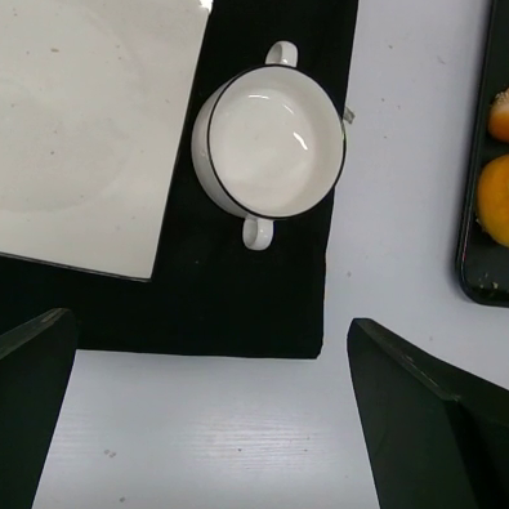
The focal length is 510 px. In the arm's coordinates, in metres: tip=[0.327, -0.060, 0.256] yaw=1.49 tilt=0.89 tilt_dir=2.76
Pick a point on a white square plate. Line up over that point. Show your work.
White square plate: at (16, 85)
Going straight down, the gripper lands at: (116, 277)
Error right in the picture: about -0.065 m
Error up in the picture: about 0.129 m
Picture right, in the arm's axes = (cos(yaw), sin(yaw)) = (cos(1.49), sin(1.49)) = (0.081, 0.997)
Picture up, in the arm's axes = (-sin(yaw), cos(yaw)) = (-0.997, 0.081)
Move = error right * picture right + error up * picture up = -0.065 * (0.081, 0.997) + 0.129 * (-0.997, 0.081) = (-0.134, -0.054) m
Goal = tip + move = (0.327, -0.060) + (-0.134, -0.054) = (0.193, -0.114) m
Length of the move = sqrt((-0.134)^2 + (-0.054)^2) = 0.144 m
Lined up to begin with (within 0.02 m)? 0.144 >= 0.02, so no
